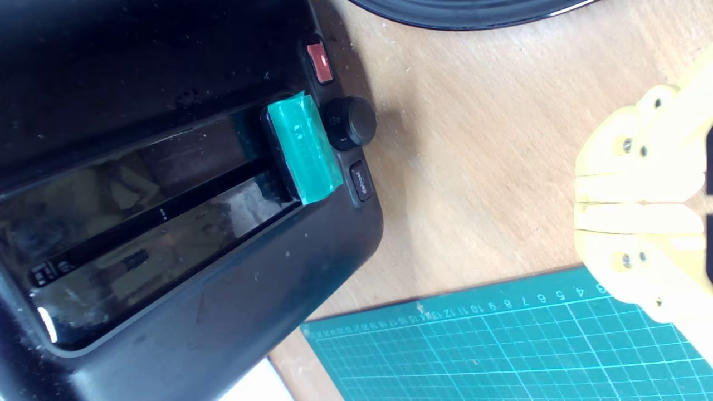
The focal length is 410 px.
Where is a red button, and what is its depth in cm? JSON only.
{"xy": [320, 63], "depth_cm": 29.6}
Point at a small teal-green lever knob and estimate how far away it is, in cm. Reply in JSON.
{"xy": [304, 147], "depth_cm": 24.8}
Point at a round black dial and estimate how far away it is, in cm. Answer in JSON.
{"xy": [350, 123], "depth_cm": 28.6}
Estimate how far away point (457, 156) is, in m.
0.320
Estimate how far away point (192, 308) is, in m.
0.207
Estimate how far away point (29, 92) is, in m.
0.166
